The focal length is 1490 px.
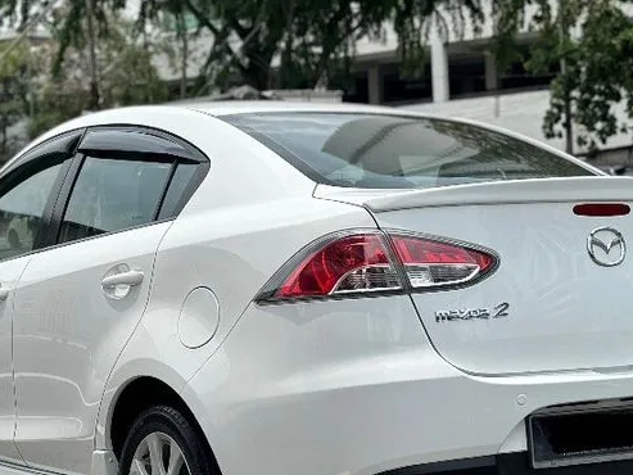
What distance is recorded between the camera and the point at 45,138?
586 cm

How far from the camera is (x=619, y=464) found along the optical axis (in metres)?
4.20

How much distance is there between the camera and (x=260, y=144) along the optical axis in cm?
471

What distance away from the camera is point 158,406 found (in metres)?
4.50

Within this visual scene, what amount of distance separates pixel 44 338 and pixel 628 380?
2.08 m

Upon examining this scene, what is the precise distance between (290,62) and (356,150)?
30.4 m

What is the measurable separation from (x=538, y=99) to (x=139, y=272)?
47529mm

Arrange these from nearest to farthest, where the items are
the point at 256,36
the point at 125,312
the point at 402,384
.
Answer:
1. the point at 402,384
2. the point at 125,312
3. the point at 256,36

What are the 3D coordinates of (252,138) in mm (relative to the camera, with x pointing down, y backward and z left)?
(-316, -4767, 204)

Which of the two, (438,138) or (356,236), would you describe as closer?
(356,236)

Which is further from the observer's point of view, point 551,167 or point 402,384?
point 551,167

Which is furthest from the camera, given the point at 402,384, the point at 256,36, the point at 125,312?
the point at 256,36

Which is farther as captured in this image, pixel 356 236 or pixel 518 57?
pixel 518 57

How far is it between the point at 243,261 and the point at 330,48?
30.9 meters

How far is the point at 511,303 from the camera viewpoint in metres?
4.13

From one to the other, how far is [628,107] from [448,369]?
3616 cm

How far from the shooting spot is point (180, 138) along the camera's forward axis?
197 inches

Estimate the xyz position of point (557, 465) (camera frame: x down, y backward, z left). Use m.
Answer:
(0.63, -4.09, -0.66)

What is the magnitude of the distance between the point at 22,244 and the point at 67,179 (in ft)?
1.15

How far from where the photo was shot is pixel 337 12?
113 ft

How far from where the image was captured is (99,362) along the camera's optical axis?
4819mm

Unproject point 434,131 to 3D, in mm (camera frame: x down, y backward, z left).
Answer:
(-359, -5097, -401)

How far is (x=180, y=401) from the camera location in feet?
14.5
